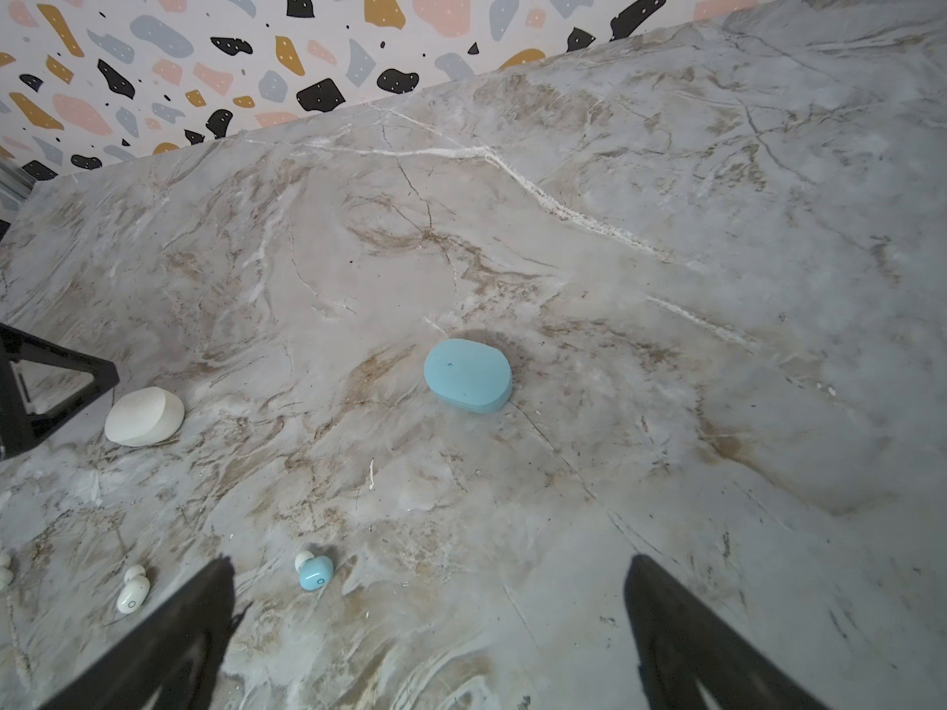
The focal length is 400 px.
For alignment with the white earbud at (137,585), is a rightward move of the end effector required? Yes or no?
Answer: No
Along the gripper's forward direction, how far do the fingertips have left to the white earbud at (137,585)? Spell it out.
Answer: Twelve centimetres
